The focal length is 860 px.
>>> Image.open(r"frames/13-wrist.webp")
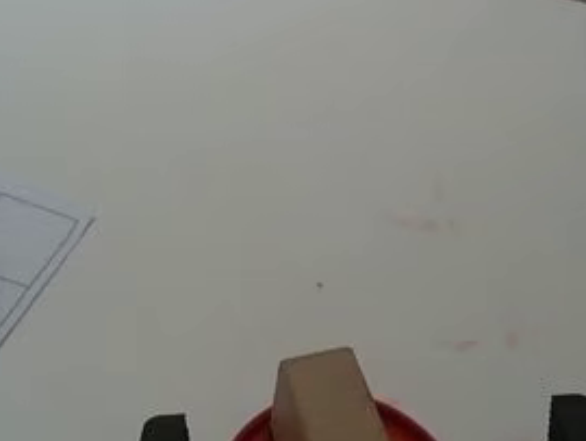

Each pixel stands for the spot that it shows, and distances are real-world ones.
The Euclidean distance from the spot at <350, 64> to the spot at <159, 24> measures 7.5 cm.
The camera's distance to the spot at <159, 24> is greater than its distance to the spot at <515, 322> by 5.6 cm.
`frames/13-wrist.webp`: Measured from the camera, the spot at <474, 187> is 30.8 cm away.
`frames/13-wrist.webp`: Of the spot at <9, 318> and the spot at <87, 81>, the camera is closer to the spot at <9, 318>.
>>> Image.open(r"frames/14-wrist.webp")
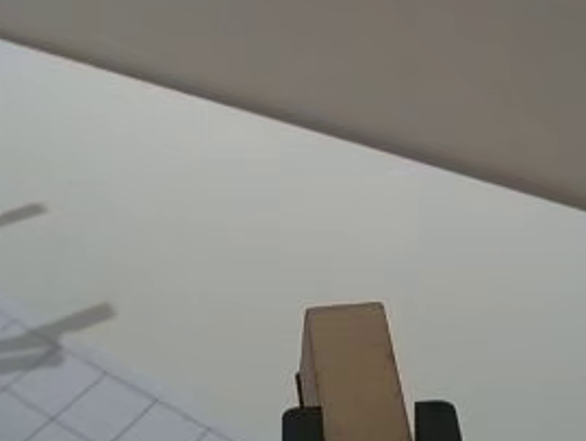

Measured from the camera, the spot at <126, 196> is 42.6 cm away.
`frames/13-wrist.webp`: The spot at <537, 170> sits 31.7 cm from the camera.
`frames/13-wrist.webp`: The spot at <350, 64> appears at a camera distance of 33.6 cm.
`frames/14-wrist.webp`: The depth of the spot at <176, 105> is 49.3 cm.
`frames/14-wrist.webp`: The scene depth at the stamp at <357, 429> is 16.6 cm.
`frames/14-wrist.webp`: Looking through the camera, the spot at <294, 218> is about 40.9 cm away.
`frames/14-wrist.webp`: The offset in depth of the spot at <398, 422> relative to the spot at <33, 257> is -22.7 cm.
